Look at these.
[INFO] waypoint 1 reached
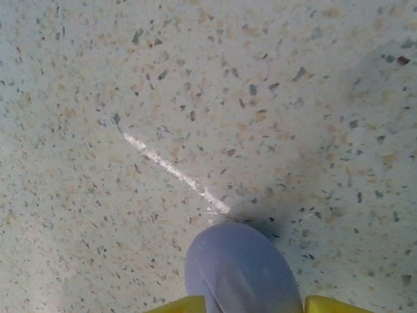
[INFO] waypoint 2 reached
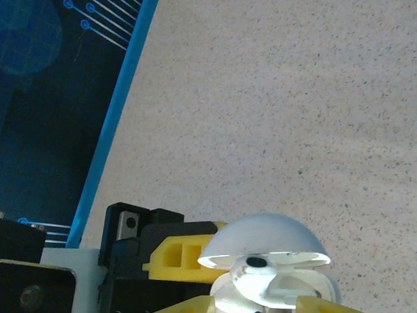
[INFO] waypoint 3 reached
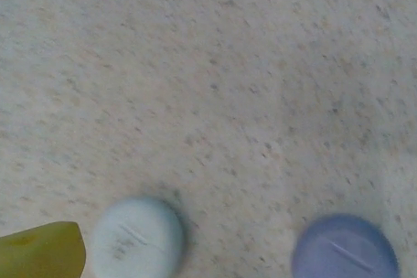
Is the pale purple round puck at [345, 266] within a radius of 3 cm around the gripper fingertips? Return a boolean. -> false
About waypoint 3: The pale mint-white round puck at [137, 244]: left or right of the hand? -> left
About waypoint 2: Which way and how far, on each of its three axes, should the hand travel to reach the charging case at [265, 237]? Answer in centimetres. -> right 0.4 cm; up 1.3 cm; forward 1.9 cm
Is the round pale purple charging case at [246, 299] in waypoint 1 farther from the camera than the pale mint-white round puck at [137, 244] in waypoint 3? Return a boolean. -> false
